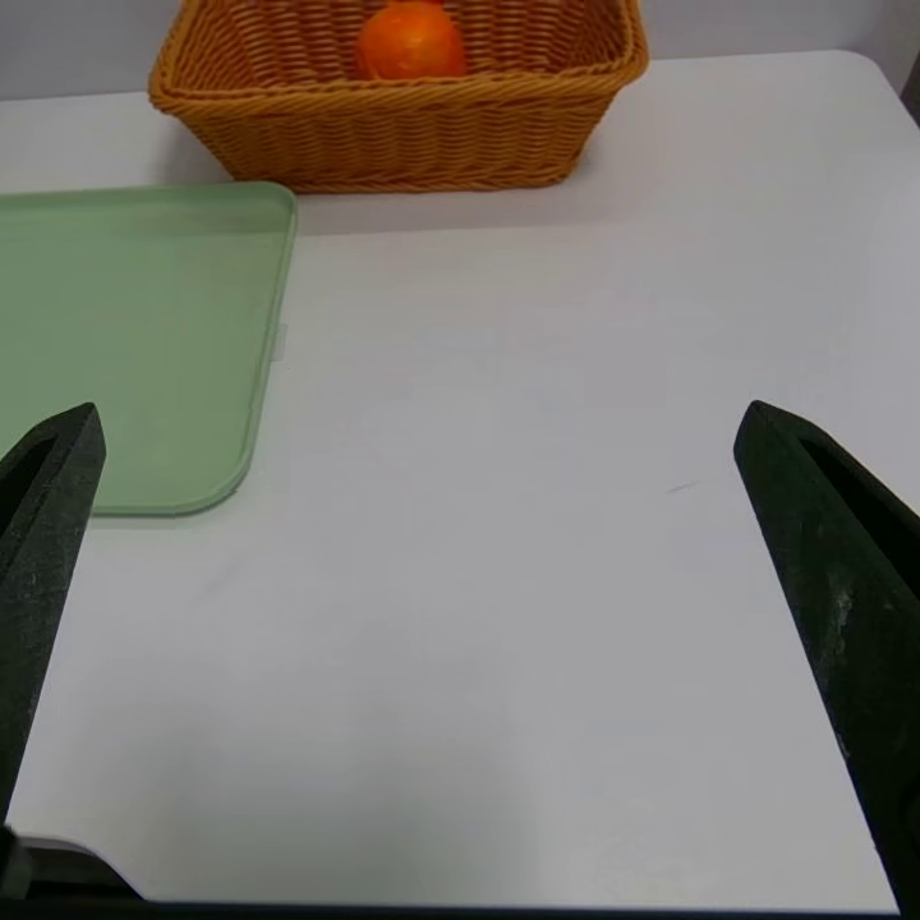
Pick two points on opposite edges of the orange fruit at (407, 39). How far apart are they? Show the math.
Actual span: about 6.5 cm
Edge pixels: (358, 39), (460, 39)
Apparent span = 460 - 358 = 102 px
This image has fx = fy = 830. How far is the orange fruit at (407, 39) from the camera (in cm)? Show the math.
Depth = focal length * actual span / apparent span = 830 * 6.5 / 102 = 52.9 cm
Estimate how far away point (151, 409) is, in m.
0.442
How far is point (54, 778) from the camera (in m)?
0.325
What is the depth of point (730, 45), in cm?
60.7
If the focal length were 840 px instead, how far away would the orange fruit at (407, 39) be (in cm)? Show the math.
Depth = focal length * actual span / apparent span = 840 * 6.5 / 102 = 53.5 cm
